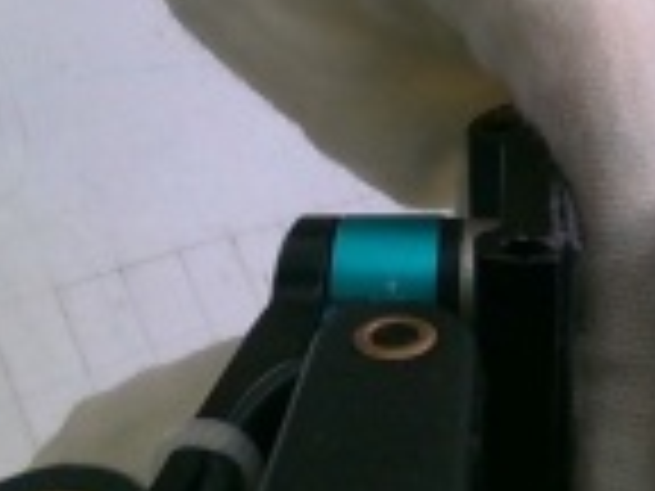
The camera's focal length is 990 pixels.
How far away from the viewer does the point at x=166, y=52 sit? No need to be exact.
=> 0.33 m
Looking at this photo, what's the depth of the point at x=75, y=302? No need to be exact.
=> 0.28 m
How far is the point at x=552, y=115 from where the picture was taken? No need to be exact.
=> 0.09 m
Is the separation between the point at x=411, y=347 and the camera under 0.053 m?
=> No
